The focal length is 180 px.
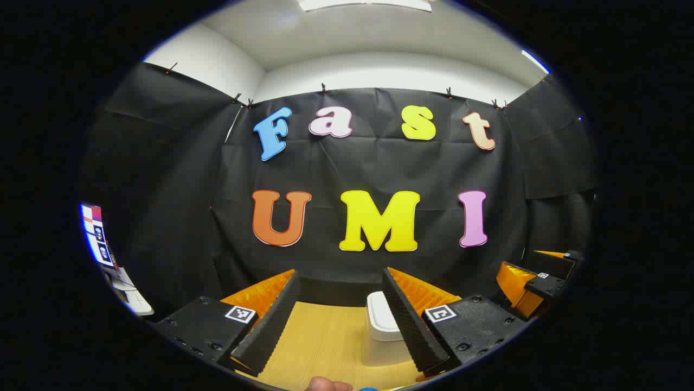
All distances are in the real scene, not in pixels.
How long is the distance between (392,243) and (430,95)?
93.3 cm

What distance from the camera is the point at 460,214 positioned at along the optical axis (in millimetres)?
611

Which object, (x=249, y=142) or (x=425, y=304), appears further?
(x=249, y=142)

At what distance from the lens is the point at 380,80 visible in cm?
92.9

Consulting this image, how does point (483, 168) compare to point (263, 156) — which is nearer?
point (483, 168)

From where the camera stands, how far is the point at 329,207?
689 millimetres

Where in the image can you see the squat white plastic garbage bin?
[381, 320]

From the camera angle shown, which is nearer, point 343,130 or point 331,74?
point 343,130

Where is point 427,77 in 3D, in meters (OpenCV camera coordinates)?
(0.576, -0.954, 0.835)

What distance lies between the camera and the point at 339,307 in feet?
1.984

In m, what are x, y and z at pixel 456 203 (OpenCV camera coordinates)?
(0.470, 0.029, 0.628)

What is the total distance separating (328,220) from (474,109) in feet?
3.434

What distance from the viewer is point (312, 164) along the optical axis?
0.730 m

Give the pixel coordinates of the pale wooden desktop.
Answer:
[320,342]

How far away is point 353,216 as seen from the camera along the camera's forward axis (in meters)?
0.672

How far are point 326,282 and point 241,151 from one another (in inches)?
32.69

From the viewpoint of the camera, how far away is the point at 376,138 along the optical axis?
720 mm

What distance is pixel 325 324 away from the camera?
1.537 ft

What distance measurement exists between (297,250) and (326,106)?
80.0 cm
